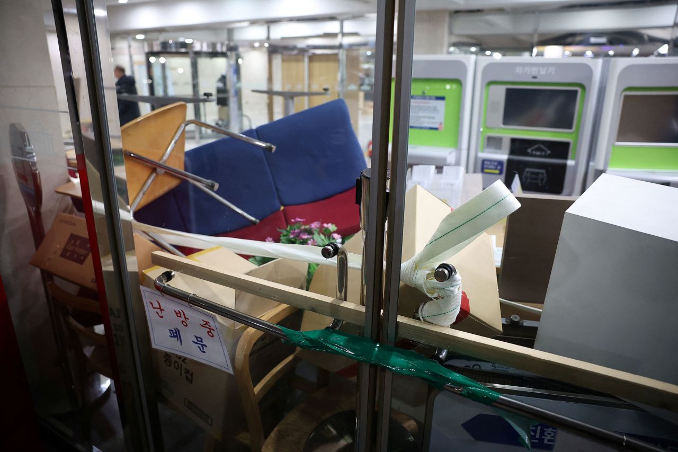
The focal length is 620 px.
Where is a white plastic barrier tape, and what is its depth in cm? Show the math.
Pixel: (411, 268)
Edges: (96, 211), (513, 211)
Size in the image = 513 - 96 = 417 px
Real size: about 132.0 cm
Depth = focal length * real size / size in the image = 620 * 132.0 / 417 = 196.3 cm
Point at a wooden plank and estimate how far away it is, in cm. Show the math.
Pixel: (263, 287)
Edges: (151, 257), (363, 316)
Size in the image = sqrt((363 - 151)^2 + (316 - 257)^2) = 220 px
Real size: about 78.8 cm
Depth = focal length * real size / size in the image = 620 * 78.8 / 220 = 222.1 cm
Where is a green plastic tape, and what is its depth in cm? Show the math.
Pixel: (404, 368)
Edges: (278, 325), (535, 423)
Size in the image = sqrt((535 - 278)^2 + (423 - 325)^2) = 275 px
Real size: about 88.7 cm
Depth = focal length * real size / size in the image = 620 * 88.7 / 275 = 200.0 cm
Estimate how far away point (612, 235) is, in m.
1.867
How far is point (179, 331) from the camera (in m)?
2.496
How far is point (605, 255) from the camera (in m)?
1.893
